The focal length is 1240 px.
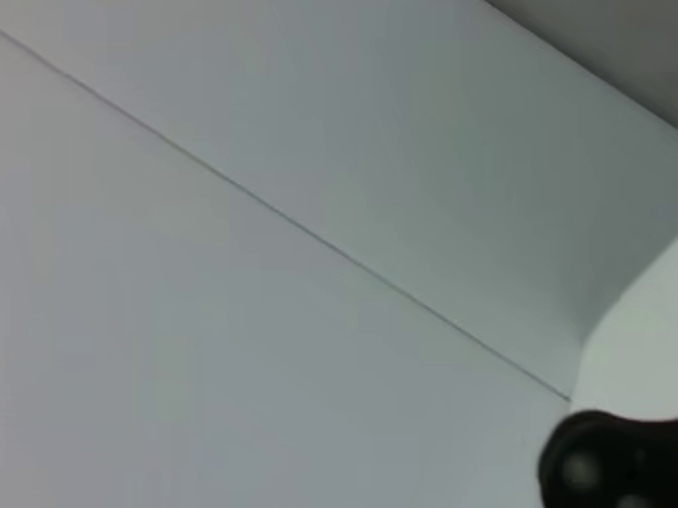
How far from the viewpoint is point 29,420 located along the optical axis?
22.13 inches

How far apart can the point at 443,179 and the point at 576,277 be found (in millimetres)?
115

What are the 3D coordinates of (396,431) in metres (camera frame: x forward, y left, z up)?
(0.675, -0.031, -0.097)

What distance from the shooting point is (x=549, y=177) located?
3.025 ft

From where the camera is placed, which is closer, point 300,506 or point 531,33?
point 300,506

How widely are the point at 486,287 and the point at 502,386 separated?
3.14 inches

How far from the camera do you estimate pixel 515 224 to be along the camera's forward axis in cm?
86.2

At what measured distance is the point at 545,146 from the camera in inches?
37.31

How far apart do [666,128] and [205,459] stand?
60.7 centimetres

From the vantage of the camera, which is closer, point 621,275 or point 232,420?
point 232,420

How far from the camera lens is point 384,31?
93.6cm

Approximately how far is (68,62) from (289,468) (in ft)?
0.924

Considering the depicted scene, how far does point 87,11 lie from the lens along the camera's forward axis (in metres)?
0.776

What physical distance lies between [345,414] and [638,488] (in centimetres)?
46.6

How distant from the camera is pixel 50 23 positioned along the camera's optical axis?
751mm

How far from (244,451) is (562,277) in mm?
320

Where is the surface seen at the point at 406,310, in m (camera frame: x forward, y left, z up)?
(0.746, -0.041, -0.034)

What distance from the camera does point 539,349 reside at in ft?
2.580

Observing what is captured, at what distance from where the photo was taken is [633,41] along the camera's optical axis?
1037 mm

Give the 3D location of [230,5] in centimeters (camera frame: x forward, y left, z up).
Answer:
(85.7, 7.4, 16.9)
